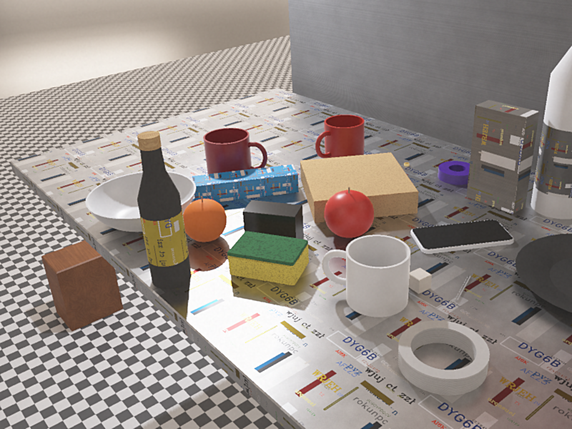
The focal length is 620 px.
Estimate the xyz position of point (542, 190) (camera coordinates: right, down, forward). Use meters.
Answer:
(0.432, -0.040, 1.038)

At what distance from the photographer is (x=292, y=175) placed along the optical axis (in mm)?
1159

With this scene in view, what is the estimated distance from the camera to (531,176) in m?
1.189

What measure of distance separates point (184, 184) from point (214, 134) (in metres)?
0.155

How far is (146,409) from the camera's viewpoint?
1.841 meters

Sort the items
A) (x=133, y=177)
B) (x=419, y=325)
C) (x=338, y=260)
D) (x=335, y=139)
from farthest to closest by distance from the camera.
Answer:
(x=335, y=139) → (x=133, y=177) → (x=338, y=260) → (x=419, y=325)

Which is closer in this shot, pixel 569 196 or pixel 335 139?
pixel 569 196

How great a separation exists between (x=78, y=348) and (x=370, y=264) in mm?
1527

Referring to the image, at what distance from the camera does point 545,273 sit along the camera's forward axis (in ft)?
2.910

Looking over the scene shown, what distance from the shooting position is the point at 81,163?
4.464 ft

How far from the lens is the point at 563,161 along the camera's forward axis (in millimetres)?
993

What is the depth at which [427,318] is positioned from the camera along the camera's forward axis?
0.819 metres

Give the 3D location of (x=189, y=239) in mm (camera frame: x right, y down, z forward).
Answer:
(-164, 42, 1039)

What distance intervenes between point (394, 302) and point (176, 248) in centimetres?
31.6

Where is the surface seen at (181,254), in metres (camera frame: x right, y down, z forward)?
(-0.152, 0.058, 0.896)

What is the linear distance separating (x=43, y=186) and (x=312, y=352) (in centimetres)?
75.8

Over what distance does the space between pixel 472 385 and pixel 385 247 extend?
23.8 cm

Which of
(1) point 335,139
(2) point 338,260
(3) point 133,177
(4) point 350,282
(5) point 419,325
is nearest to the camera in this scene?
(5) point 419,325

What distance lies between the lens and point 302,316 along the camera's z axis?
32.95 inches

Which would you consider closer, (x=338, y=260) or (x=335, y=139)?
(x=338, y=260)

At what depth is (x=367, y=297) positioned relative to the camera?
0.817 metres

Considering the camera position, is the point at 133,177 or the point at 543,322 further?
the point at 133,177

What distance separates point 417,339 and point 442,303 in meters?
0.105
